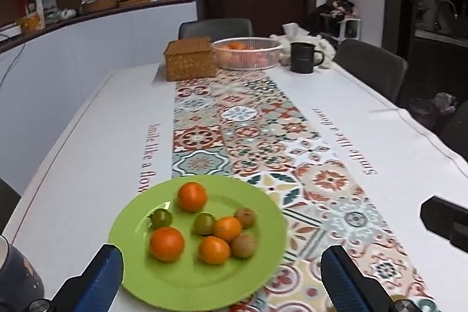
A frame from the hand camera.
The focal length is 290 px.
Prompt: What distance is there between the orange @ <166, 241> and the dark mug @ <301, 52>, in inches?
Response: It comes to 31.1 inches.

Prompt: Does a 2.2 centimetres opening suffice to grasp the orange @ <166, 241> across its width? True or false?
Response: false

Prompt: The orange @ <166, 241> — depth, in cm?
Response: 31.0 centimetres from the camera.

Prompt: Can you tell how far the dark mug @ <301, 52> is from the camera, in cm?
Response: I'd say 86.0 centimetres.

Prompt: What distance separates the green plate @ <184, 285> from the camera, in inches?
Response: Approximately 11.6 inches.

